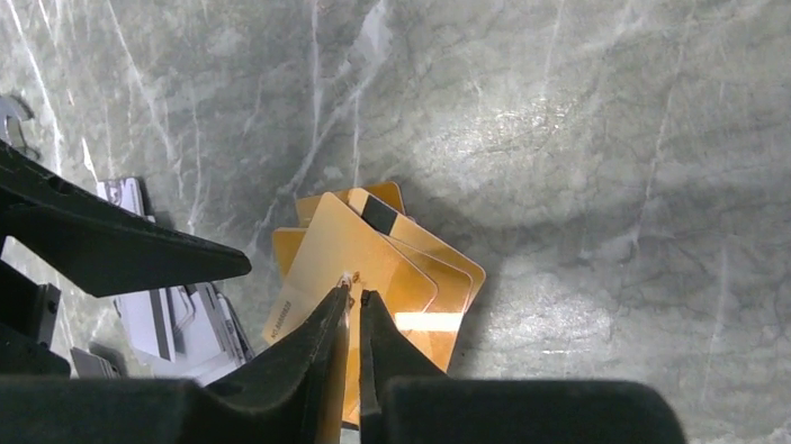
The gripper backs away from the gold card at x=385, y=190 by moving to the left.
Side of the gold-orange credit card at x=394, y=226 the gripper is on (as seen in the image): left
